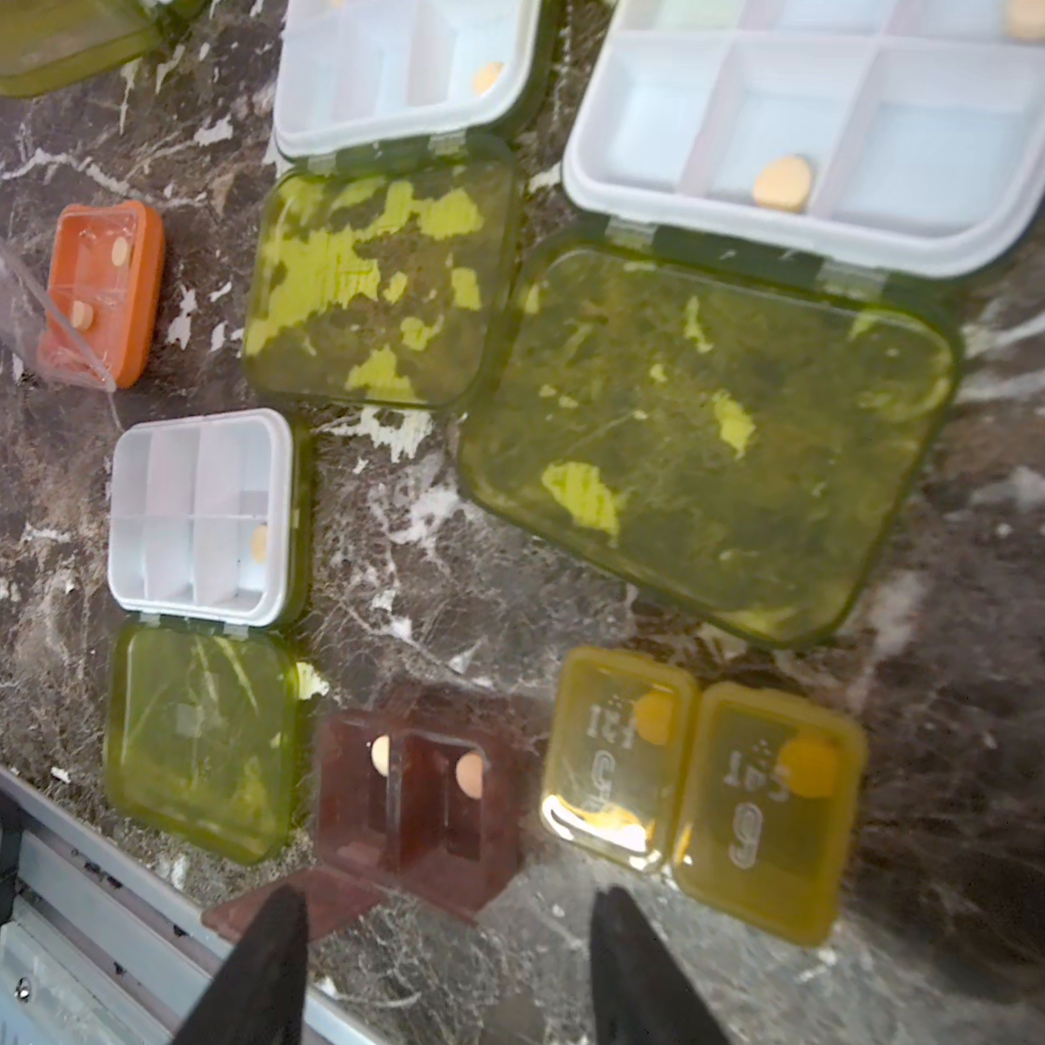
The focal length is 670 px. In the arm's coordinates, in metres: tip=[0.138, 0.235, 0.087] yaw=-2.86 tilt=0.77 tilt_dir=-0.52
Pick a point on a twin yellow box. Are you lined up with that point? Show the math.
Twin yellow box: at (694, 789)
Spot straight below the gripper: (595, 810)
Gap right in the picture ≈ 0.021 m
Gap up in the picture ≈ 0.007 m
Picture right, in the arm's axes = (cos(yaw), sin(yaw)) = (cos(-2.86), sin(-2.86)) = (-0.961, -0.278)
Picture up, in the arm's axes = (-sin(yaw), cos(yaw)) = (0.278, -0.961)
Move = gap right × picture right + gap up × picture up = 0.021 × (-0.961, -0.278) + 0.007 × (0.278, -0.961) = (-0.018, -0.013) m
New position = tip + move = (0.138, 0.235) + (-0.018, -0.013) = (0.120, 0.222) m
Distance to move = √((-0.018)² + (-0.013)²) = 0.022 m
Lined up (within 0.02 m)? 0.022 ≥ 0.02, so no
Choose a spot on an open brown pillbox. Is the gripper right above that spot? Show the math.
Open brown pillbox: at (414, 789)
Spot straight below the gripper: (595, 810)
Gap right in the picture ≈ -0.052 m
Gap up in the picture ≈ -0.006 m, after correcting for the viewing angle (in raw pixels, the point is above the landing spot)
Picture right, in the arm's axes = (cos(yaw), sin(yaw)) = (cos(-2.86), sin(-2.86)) = (-0.961, -0.278)
Picture up, in the arm's axes = (-sin(yaw), cos(yaw)) = (0.278, -0.961)
Move = gap right × picture right + gap up × picture up = -0.052 × (-0.961, -0.278) + (-0.006) × (0.278, -0.961) = (0.048, 0.020) m
New position = tip + move = (0.138, 0.235) + (0.048, 0.020) = (0.186, 0.255) m
Distance to move = √(0.048² + 0.020²) = 0.052 m
Lined up (within 0.02 m)? 0.052 ≥ 0.02, so no
